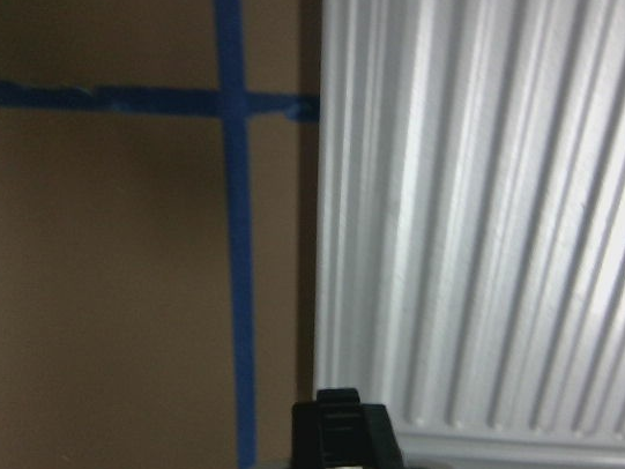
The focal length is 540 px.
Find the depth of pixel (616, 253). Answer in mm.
224
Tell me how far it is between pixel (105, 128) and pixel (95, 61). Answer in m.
0.025
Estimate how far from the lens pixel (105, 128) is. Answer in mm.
212
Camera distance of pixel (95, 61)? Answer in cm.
20.2
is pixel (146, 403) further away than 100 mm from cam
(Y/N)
Y
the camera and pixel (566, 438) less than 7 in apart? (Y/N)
N
